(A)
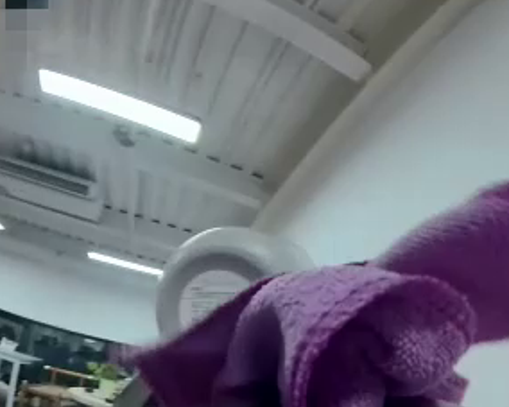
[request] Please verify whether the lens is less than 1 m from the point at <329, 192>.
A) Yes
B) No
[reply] B) No
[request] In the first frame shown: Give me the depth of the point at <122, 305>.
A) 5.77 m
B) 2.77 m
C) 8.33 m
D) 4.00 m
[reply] D) 4.00 m
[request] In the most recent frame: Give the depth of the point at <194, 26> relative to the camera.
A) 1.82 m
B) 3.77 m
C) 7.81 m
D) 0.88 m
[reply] A) 1.82 m
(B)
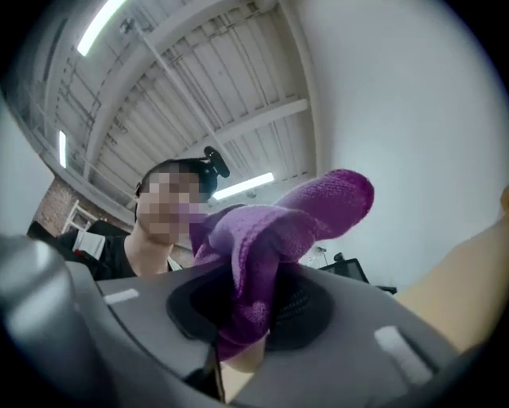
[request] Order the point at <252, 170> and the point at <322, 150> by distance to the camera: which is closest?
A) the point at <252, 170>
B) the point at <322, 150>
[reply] B) the point at <322, 150>
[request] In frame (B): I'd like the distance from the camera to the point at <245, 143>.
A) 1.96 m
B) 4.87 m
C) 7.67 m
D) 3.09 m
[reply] A) 1.96 m
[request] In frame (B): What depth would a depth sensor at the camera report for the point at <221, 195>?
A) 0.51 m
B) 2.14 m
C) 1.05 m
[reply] B) 2.14 m
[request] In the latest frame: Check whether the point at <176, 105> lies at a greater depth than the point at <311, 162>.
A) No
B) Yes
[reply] A) No
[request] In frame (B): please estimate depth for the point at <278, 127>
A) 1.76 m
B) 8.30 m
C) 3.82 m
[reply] A) 1.76 m
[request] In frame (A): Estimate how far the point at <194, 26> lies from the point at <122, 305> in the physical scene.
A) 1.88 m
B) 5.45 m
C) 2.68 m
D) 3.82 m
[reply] D) 3.82 m
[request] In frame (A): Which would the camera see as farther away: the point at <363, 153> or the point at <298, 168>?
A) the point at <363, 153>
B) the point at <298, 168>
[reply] B) the point at <298, 168>
